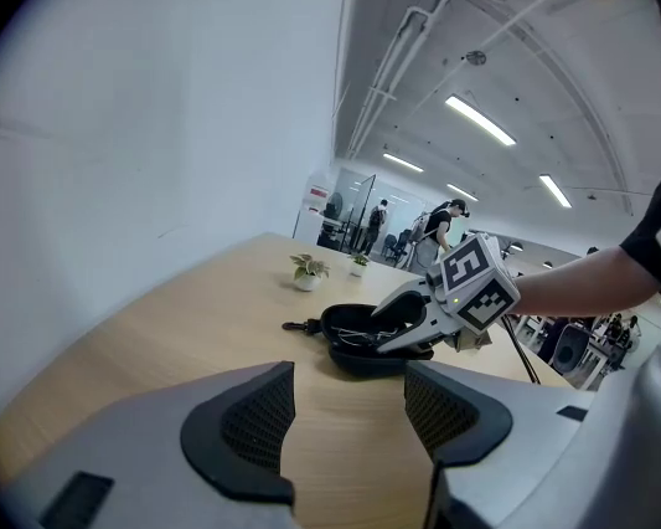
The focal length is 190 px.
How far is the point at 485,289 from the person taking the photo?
0.473ft

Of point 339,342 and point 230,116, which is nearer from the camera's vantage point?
point 339,342

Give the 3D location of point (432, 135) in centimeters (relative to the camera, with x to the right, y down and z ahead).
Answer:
(225.6, -299.1, 343.1)

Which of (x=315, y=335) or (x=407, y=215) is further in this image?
(x=407, y=215)

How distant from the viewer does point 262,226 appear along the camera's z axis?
0.99 meters

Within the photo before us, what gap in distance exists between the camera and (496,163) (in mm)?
3072

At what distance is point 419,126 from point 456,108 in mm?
1895

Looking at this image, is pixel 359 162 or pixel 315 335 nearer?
pixel 315 335

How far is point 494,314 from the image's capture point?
0.15m

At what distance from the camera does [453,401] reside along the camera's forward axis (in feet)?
0.18

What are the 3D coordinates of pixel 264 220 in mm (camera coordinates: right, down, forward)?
(-363, -242, 1003)

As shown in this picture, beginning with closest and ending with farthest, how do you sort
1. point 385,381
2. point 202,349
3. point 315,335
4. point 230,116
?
1. point 202,349
2. point 385,381
3. point 315,335
4. point 230,116

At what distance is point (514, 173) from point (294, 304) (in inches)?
219.08

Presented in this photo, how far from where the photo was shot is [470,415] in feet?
0.15

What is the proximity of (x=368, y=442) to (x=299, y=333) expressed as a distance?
0.586 ft

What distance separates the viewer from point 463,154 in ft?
11.42

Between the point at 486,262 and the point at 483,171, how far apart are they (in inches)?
221.09

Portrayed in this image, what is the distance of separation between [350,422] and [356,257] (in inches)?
20.76

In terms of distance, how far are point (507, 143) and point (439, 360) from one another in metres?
3.42

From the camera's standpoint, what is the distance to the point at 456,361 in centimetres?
29.0

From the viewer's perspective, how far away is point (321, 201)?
7.307ft

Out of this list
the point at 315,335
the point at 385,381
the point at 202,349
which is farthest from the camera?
the point at 315,335

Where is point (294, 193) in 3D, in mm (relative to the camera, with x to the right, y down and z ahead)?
(-321, -625, 1588)
